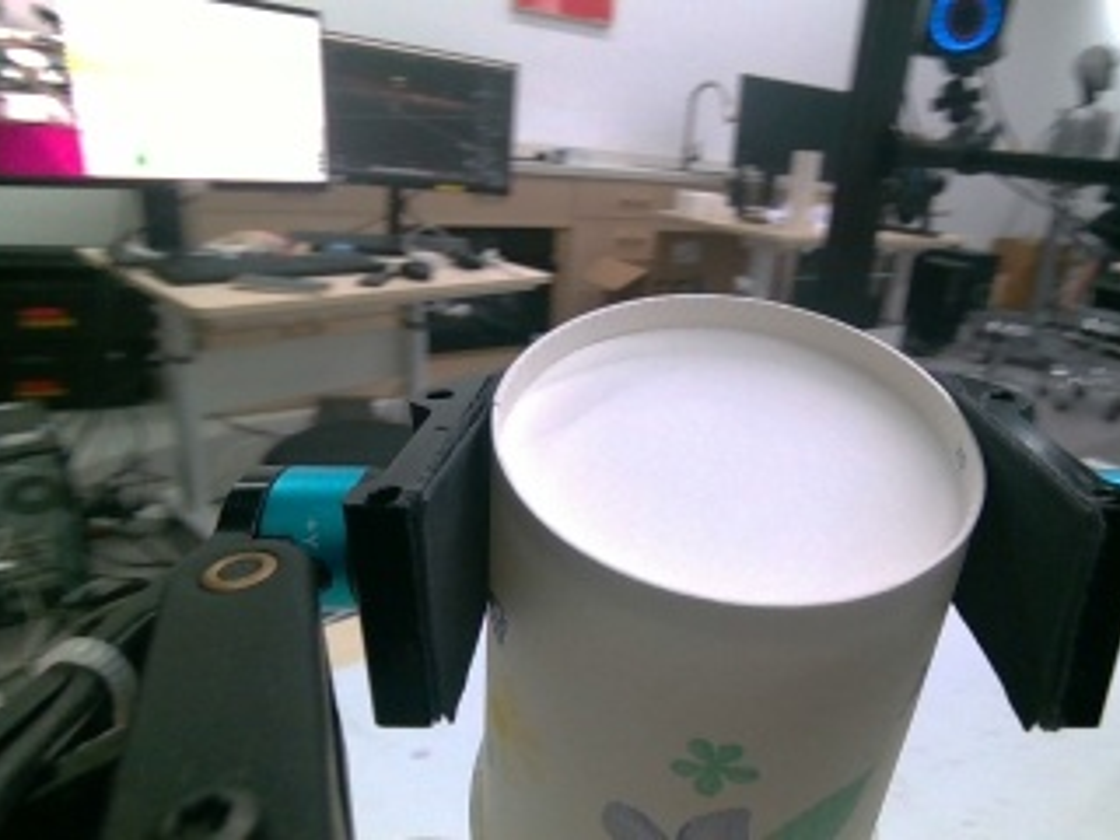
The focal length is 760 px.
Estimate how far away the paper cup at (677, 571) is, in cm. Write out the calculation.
Real size ≈ 4.9 cm
Opposite edges: (493, 562), (955, 587)
Size in pixels = √((955 - 493)² + (587 - 562)²) = 463 px
Depth = focal length · real size / size in pixels = 760 · 4.9 / 463 = 8.0 cm
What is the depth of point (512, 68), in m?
1.92
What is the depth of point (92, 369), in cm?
235.0
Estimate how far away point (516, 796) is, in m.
0.09
